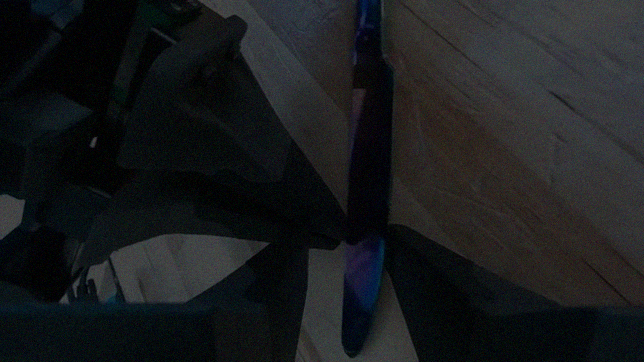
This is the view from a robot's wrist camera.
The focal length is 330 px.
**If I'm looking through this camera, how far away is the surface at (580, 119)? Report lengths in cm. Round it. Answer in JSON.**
{"result_cm": 6}

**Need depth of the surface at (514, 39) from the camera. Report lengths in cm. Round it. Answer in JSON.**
{"result_cm": 7}

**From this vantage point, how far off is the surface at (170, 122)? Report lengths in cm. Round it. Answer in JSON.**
{"result_cm": 9}

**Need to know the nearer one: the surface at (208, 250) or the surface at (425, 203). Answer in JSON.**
{"result": "surface at (425, 203)"}

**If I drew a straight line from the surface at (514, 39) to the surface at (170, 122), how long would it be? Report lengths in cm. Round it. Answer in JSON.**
{"result_cm": 8}

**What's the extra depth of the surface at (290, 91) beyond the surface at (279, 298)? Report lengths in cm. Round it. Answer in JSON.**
{"result_cm": 5}

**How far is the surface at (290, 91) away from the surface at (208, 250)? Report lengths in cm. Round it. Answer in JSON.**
{"result_cm": 9}

